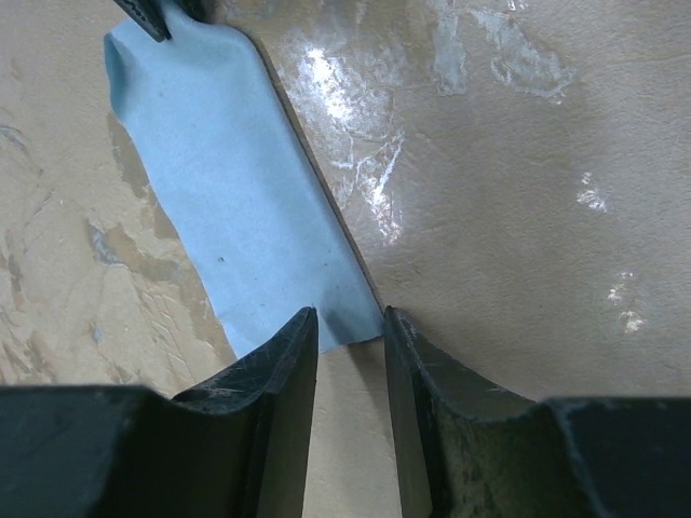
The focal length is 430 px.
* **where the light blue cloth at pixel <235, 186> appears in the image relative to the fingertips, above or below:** above
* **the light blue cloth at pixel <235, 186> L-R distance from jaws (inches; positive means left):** 1.7
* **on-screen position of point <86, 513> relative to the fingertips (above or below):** below
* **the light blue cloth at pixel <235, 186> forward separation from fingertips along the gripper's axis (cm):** 4.4
